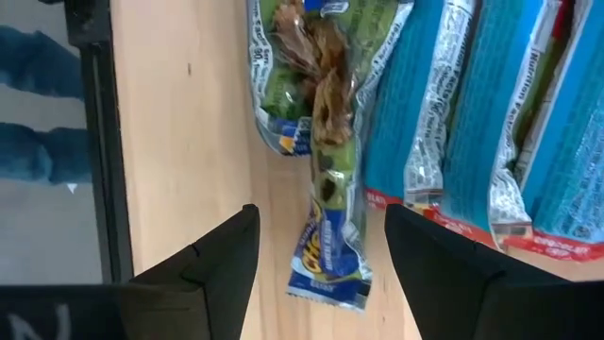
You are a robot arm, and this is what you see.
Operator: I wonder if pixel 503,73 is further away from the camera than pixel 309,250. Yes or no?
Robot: no
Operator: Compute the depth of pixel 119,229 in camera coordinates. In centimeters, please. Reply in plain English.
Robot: 16.4 centimeters from the camera.
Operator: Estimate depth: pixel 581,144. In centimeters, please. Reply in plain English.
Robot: I'd say 10.8 centimeters.
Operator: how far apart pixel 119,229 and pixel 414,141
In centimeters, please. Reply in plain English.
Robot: Just about 15.5 centimeters.
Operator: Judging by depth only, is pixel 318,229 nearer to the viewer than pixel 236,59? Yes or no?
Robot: yes
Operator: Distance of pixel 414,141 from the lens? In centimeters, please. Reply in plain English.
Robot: About 11.3 centimeters from the camera.
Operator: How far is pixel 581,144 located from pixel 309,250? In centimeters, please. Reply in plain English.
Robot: I get 10.7 centimeters.
